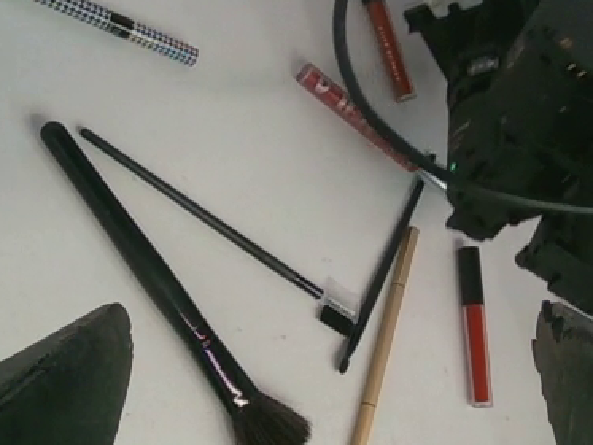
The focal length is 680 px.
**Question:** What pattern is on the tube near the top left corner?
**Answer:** It has a black and white checked pattern.

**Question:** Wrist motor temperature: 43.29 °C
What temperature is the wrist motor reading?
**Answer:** The wrist motor is reading 43.29 °C.

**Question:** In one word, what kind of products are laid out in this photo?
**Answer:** Cosmetics

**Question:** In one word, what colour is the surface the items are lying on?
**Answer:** White

**Question:** In terms of depth, which comes first from the camera: the red lip tube seen at (474, 345) or the thin black brush seen at (201, 216)?
**Answer:** the thin black brush

**Question:** What's the distance to the tan pencil seen at (382, 355) from the camera position, in mm?
**Answer:** ~387mm

